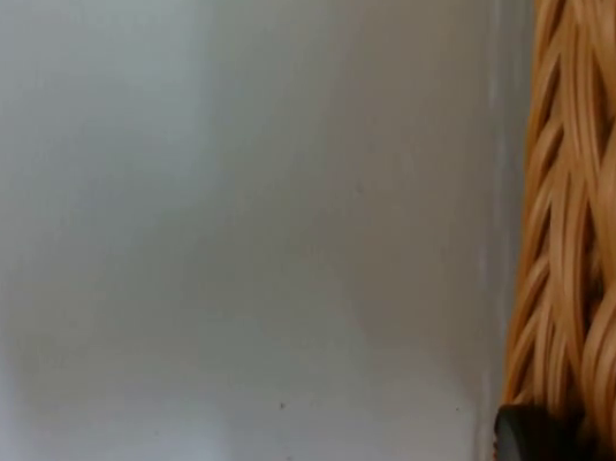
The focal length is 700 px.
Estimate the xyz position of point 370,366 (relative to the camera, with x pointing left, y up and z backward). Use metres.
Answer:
(-0.012, -0.025, -0.130)

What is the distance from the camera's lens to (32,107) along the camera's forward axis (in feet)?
0.323

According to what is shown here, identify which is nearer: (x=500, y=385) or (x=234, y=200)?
(x=234, y=200)

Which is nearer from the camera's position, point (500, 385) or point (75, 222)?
point (75, 222)

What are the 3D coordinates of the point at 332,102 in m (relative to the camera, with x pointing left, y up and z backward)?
(-0.004, 0.021, -0.117)

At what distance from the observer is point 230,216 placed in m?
0.113

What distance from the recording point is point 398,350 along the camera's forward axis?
0.132m

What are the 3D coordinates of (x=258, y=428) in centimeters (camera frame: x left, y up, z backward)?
(0.9, -3.5, -12.4)

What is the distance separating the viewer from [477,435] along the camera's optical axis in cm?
14.3

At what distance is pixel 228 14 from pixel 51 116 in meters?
0.030

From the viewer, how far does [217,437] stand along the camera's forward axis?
4.75 inches

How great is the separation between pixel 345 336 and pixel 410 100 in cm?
4.3

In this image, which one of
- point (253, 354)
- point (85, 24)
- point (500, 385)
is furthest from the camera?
point (500, 385)

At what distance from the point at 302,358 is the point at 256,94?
0.046 m

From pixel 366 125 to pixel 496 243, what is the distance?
0.036 metres

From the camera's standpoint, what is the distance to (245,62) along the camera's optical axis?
11.0 cm

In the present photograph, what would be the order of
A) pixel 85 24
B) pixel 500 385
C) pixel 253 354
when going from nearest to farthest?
pixel 85 24 < pixel 253 354 < pixel 500 385

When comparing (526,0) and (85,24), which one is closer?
(85,24)

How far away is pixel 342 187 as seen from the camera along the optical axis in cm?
12.1

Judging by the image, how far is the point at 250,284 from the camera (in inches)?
4.62

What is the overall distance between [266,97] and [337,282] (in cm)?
3.4

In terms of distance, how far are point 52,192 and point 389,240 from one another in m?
0.058

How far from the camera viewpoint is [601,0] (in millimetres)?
93
